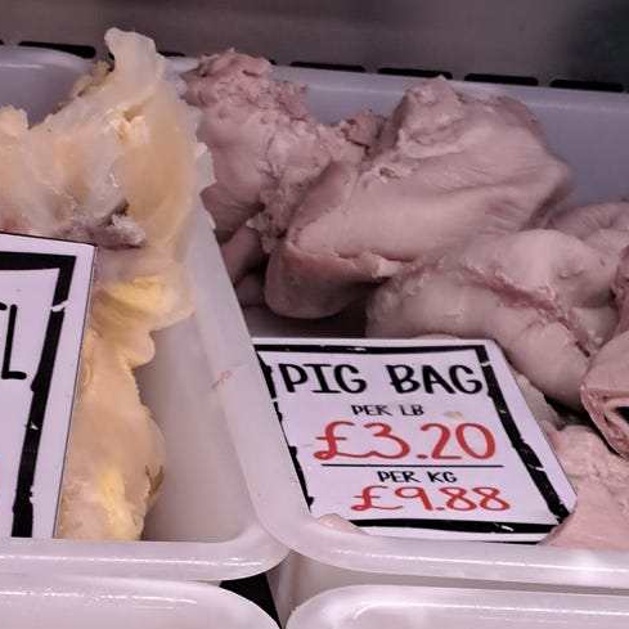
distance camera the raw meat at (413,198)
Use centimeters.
65.0 cm

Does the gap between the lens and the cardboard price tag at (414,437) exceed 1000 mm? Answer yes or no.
No

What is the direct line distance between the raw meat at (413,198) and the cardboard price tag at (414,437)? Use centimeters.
9.9 cm

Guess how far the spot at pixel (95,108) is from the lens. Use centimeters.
54.2 cm

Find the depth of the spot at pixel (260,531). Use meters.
0.533 m

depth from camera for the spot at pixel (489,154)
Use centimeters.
66.0 cm

